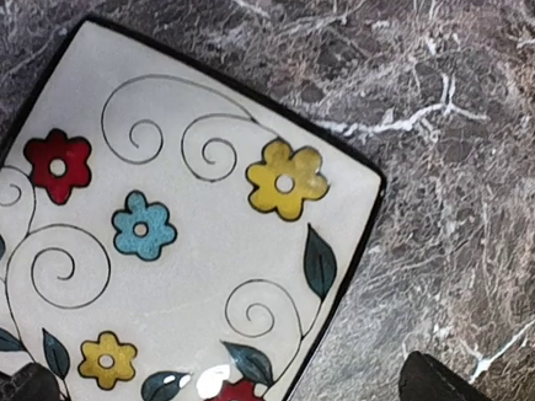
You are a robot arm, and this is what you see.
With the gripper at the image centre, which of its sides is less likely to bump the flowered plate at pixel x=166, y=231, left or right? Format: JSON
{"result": "right"}
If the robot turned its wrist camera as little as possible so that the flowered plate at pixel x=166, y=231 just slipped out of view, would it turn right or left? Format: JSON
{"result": "right"}
